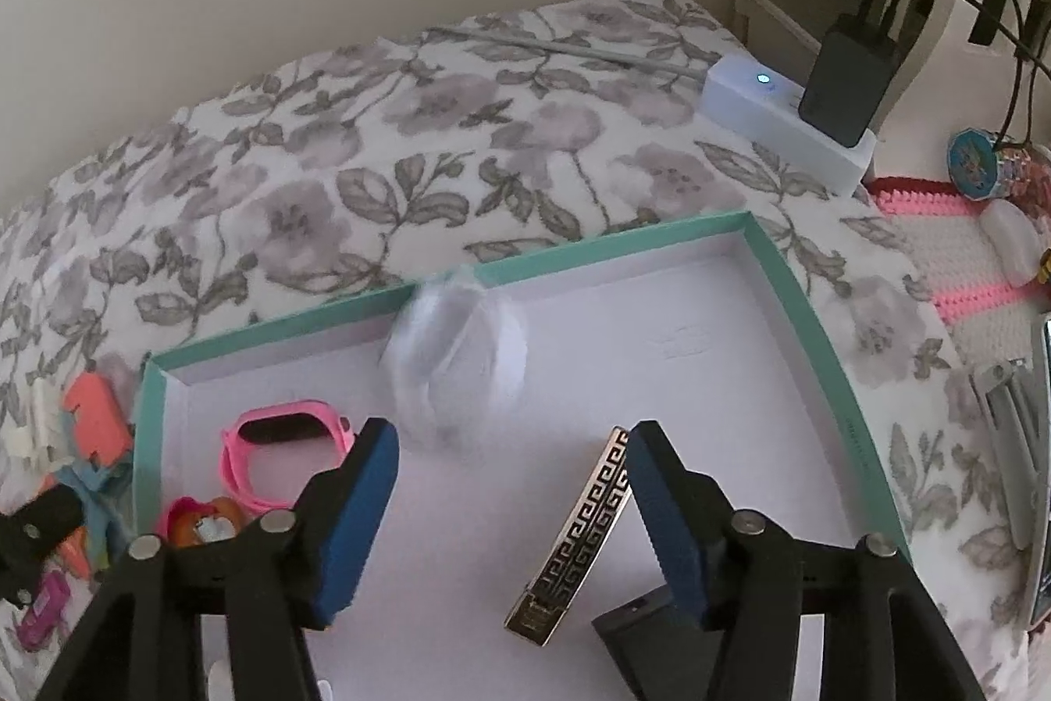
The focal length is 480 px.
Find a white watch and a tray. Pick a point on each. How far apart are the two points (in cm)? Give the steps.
White watch: at (455, 359), depth ≈ 18.1 cm
Tray: at (797, 282), depth ≈ 17.4 cm
Offset in the image plane ≈ 14.3 cm
Depth offset = 18.1 - 17.4 = 0.7 cm
Total distance = sqrt(offset in the image plane^2 + depth offset^2) = sqrt(14.3^2 + 0.7^2) = 14.3 cm
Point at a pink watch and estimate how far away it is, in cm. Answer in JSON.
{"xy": [287, 446], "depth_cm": 18.4}
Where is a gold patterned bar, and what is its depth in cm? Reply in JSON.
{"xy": [577, 534], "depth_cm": 14.3}
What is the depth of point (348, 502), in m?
0.080
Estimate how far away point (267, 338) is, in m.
0.193
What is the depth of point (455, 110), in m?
0.290
